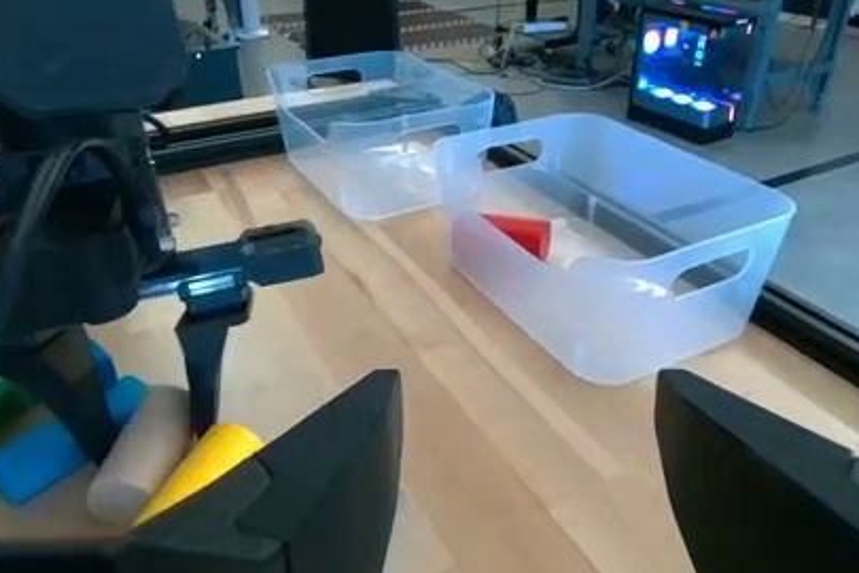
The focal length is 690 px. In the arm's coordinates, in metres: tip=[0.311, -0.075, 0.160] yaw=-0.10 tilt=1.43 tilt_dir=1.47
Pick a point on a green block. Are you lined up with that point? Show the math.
Green block: pixel (1, 402)
Going straight down, the gripper lands: below the image
Gap right in the image: about -0.235 m
Gap up in the image: about 0.176 m
Image right, in the arm's axes = (cos(yaw), sin(yaw)) = (cos(-0.10), sin(-0.10)) = (0.995, -0.100)
Image up, in the arm's axes = (-sin(yaw), cos(yaw)) = (0.100, 0.995)
Move = gap right * image right + gap up * image up = -0.235 * (0.995, -0.100) + 0.176 * (0.100, 0.995) = (-0.216, 0.199) m
Target = tip + move = (0.311, -0.075) + (-0.216, 0.199) = (0.095, 0.124) m
Distance to move = sqrt((-0.216)^2 + 0.199^2) = 0.294 m
Lined up (within 0.02 m)? 0.294 >= 0.02, so no
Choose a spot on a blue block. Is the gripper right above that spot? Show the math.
Blue block: pixel (39, 457)
Going straight down, the gripper lands: below the image
Gap right in the image: about -0.205 m
Gap up in the image: about 0.148 m
Image right, in the arm's axes = (cos(yaw), sin(yaw)) = (cos(-0.10), sin(-0.10)) = (0.995, -0.100)
Image up, in the arm's axes = (-sin(yaw), cos(yaw)) = (0.100, 0.995)
Move = gap right * image right + gap up * image up = -0.205 * (0.995, -0.100) + 0.148 * (0.100, 0.995) = (-0.189, 0.168) m
Target = tip + move = (0.311, -0.075) + (-0.189, 0.168) = (0.122, 0.093) m
Distance to move = sqrt((-0.189)^2 + 0.168^2) = 0.253 m
Lined up (within 0.02 m)? 0.253 >= 0.02, so no
